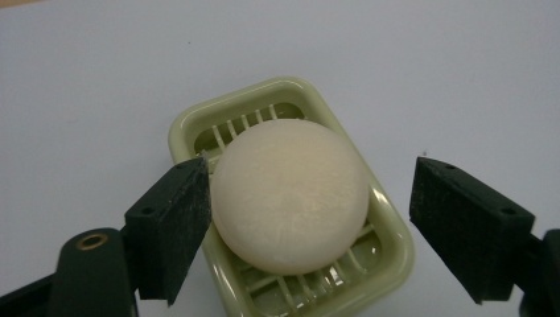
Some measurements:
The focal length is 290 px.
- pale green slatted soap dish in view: Yes.
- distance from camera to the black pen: Not in this picture.
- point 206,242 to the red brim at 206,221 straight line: No red brim visible.
